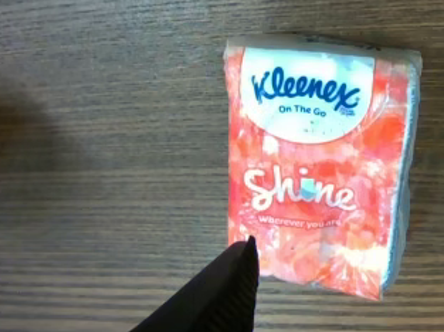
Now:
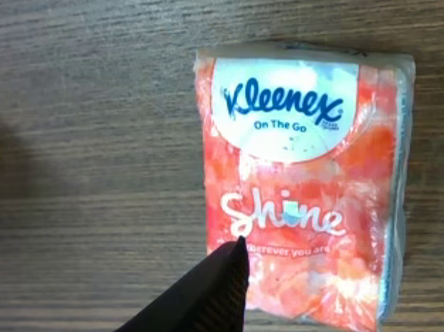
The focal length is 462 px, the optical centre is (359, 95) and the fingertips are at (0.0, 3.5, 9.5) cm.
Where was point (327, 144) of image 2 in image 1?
[344, 128]
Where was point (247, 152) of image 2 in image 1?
[271, 133]
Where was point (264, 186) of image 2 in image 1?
[284, 164]
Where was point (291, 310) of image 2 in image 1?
[303, 277]
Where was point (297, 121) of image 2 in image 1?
[318, 106]
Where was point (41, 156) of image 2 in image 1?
[67, 133]
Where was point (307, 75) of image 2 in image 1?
[328, 66]
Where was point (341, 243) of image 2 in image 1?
[351, 217]
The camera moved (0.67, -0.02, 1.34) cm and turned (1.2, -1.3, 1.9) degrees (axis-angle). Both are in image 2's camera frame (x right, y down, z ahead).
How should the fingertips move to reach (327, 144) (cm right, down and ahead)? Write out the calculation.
Match in image 1: (344, 128)
Lens distortion: small
Without the rotation = (344, 128) rotated by (-1.2, 1.3, -1.9) degrees = (356, 138)
Disparity in x = 356 - 327 = 29 px
Pixels from centre = 356 - 359 = -3 px
Depth = (focal length * move right - pixels from centre * move ahead) / disparity = (462 * 0.67 - (-3) * 1.34) / 29 = (309.54 - (-4.02)) / 29 = 313.56 / 29 = 10.8 cm
Right of the camera = (x - centre x) * depth / focal length = (327 - 359) * 10.8 / 462 = -0.7 cm
Down from the camera = (y - centre y) * depth / focal length = (144 - 95) * 10.8 / 462 = 1.1 cm
Offset = (right, down, depth) - fingertips = (-0.7, 1.1, 10.8) - (0.0, 3.5, 9.5) = (-0.7, -2.4, 1.3) cm
Is that point where the fingertips would close? no
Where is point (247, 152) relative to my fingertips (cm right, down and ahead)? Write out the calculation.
Match in image 1: (271, 133)
Lens distortion: small
Without the rotation = (271, 133) rotated by (-1.2, 1.3, -1.9) degrees = (283, 145)
Disparity in x = 283 - 247 = 36 px
Pixels from centre = 283 - 359 = -76 px
Depth = (focal length * move right - pixels from centre * move ahead) / disparity = (462 * 0.67 - (-76) * 1.34) / 36 = (309.54 - (-101.84)) / 36 = 411.38 / 36 = 11.4 cm
Right of the camera = (x - centre x) * depth / focal length = (247 - 359) * 11.4 / 462 = -2.8 cm
Down from the camera = (y - centre y) * depth / focal length = (152 - 95) * 11.4 / 462 = 1.4 cm
Offset = (right, down, depth) - fingertips = (-2.8, 1.4, 11.4) - (0.0, 3.5, 9.5) = (-2.8, -2.1, 1.9) cm
Is that point where the fingertips would close? no
